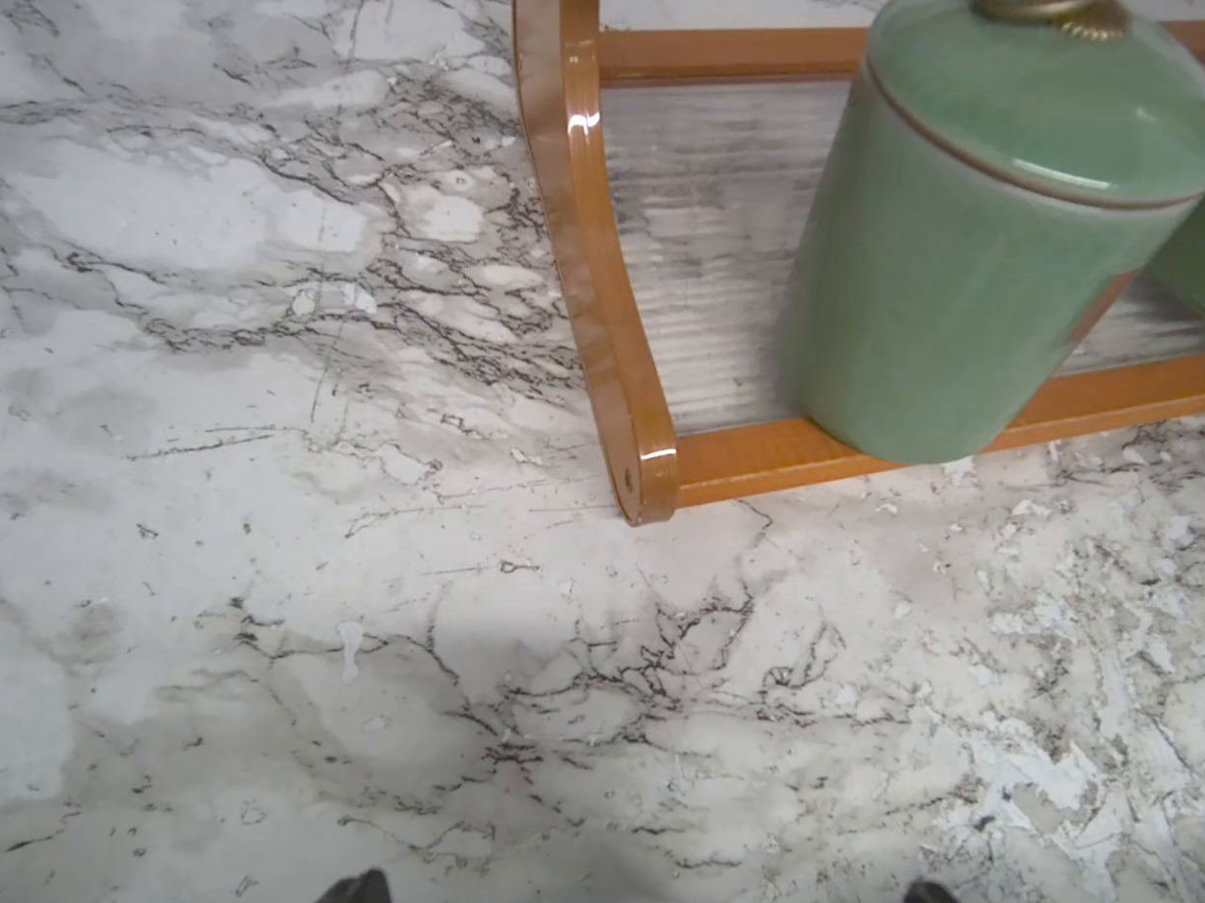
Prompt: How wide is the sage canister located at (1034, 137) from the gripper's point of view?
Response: around 7.1 cm

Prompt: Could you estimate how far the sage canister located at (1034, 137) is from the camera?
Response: around 12.2 cm

